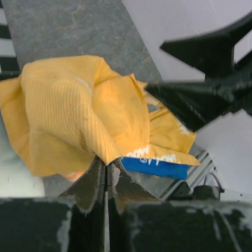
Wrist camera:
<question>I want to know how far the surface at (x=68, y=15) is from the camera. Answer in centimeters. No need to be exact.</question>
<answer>Roughly 61 centimeters.</answer>
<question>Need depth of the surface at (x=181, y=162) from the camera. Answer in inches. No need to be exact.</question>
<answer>Roughly 26 inches.</answer>
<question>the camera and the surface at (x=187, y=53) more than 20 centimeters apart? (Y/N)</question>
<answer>Y.</answer>
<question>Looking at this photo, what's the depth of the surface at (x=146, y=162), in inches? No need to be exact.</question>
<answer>Roughly 24 inches.</answer>
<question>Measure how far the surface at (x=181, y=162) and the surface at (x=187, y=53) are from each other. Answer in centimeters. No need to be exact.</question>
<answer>Roughly 40 centimeters.</answer>
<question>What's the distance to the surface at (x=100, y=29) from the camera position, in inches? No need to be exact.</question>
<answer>Roughly 27 inches.</answer>
